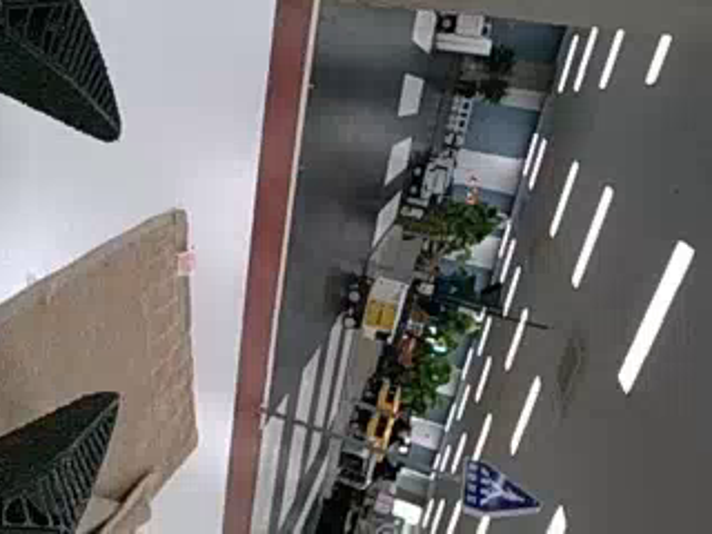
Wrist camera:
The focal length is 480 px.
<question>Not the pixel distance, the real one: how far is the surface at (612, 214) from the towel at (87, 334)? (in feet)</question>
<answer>20.3 ft.</answer>
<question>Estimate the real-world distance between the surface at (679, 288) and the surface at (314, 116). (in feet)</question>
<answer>9.6 ft.</answer>
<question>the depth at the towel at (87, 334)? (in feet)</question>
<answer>1.2 ft.</answer>
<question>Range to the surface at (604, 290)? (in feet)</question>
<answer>17.4 ft.</answer>
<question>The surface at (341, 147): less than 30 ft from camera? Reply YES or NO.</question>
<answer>YES.</answer>
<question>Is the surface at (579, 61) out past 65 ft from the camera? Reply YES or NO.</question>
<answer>NO.</answer>
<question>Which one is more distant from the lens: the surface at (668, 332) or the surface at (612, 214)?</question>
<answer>The surface at (612, 214).</answer>
